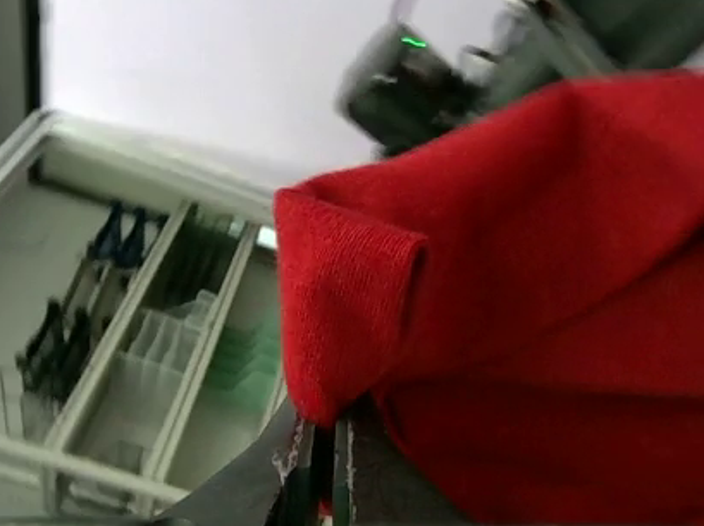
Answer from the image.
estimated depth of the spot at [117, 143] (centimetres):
92
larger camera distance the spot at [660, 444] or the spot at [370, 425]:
spot at [660, 444]
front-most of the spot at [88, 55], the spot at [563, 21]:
spot at [563, 21]
